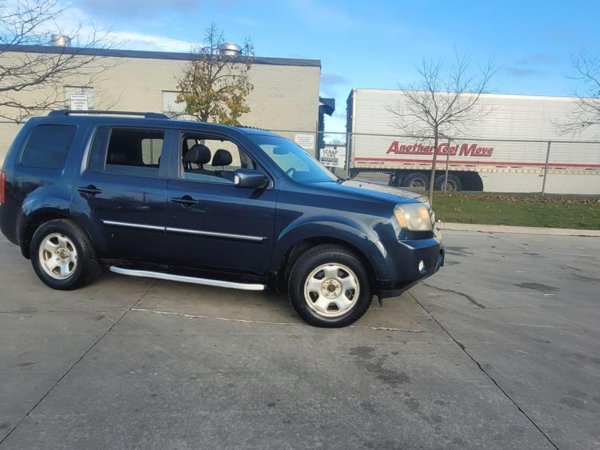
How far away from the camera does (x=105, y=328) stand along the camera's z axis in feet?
13.3

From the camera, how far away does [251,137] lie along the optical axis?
4.70m

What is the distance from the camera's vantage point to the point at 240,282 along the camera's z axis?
455cm

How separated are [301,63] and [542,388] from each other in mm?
21362

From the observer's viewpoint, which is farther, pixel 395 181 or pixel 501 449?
pixel 395 181

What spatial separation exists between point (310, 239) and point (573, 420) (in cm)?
232

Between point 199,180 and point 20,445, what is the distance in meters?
2.72

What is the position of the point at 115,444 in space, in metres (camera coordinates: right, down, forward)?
(-1.00, 1.19, 2.50)

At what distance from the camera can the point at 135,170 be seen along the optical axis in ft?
15.5

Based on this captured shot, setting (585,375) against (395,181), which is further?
(395,181)

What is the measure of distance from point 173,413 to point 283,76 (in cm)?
2164

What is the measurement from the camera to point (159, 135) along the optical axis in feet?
15.5

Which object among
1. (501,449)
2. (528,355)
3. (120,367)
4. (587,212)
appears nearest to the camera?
(501,449)

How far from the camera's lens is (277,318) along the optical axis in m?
4.57

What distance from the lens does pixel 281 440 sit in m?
2.64

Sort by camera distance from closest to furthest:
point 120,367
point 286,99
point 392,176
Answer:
point 120,367, point 392,176, point 286,99

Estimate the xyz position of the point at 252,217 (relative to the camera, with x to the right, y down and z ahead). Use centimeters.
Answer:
(-44, -7, 434)

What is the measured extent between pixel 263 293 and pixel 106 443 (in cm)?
299

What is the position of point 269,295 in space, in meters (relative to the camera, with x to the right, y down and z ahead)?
(-0.35, 0.79, 5.35)

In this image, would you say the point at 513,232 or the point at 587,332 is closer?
the point at 587,332

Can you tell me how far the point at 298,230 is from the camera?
426 centimetres

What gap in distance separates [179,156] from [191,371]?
2181 mm

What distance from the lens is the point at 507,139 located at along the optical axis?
16434 mm
